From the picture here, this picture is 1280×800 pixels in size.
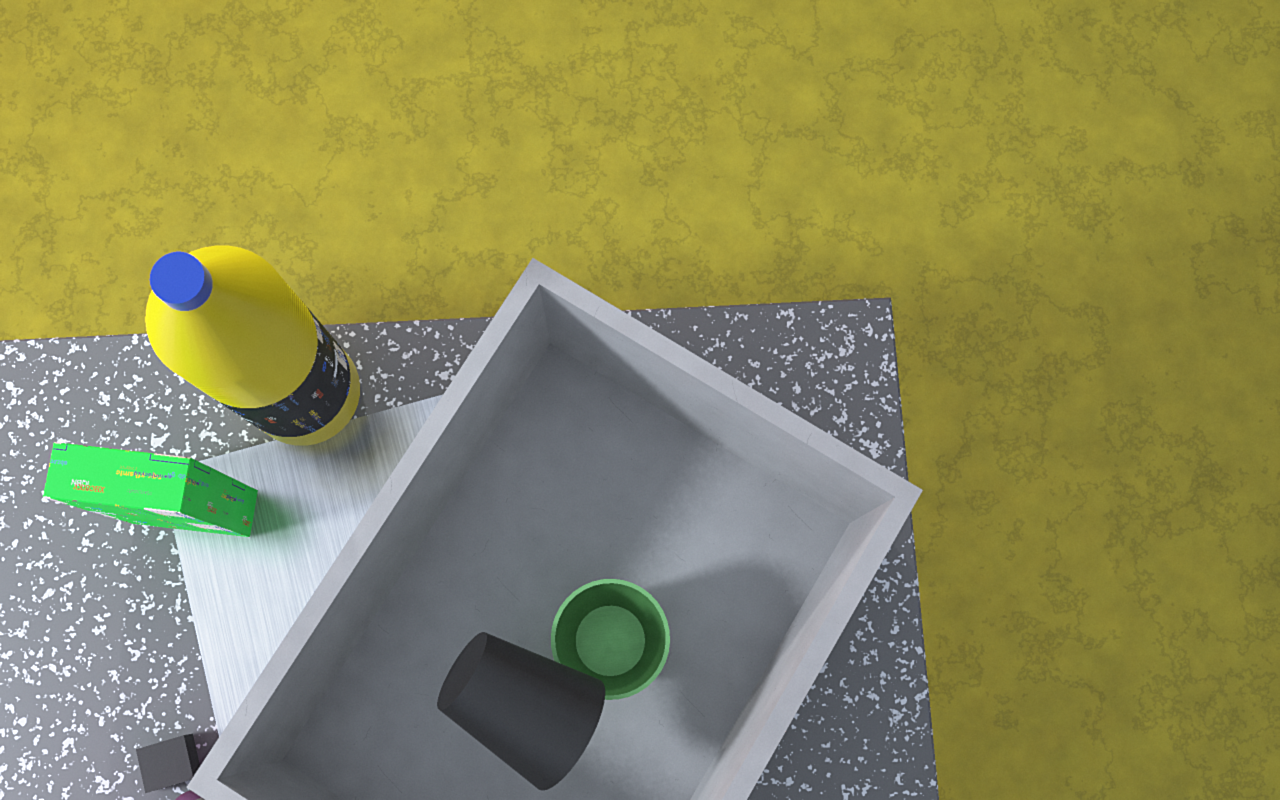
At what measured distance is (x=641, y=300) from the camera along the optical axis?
6.150 ft

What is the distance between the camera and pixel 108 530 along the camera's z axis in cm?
101.5

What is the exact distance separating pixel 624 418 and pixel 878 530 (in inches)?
10.05

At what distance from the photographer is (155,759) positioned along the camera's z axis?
0.962 m

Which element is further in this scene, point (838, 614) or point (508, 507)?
point (508, 507)

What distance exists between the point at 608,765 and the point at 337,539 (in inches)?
10.56

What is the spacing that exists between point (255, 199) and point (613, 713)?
1165mm

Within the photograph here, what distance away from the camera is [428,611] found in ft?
3.298

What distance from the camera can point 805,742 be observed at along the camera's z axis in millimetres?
996

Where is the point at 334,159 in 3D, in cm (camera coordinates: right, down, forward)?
(-44.0, -34.6, 190.5)

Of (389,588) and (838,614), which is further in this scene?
(389,588)

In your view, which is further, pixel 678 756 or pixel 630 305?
pixel 630 305

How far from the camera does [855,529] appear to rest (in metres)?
0.966

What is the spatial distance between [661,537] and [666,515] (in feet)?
0.057

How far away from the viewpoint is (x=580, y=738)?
0.845m

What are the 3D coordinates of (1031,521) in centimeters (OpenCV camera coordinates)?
(54.0, 16.8, 182.6)

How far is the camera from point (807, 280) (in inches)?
74.25
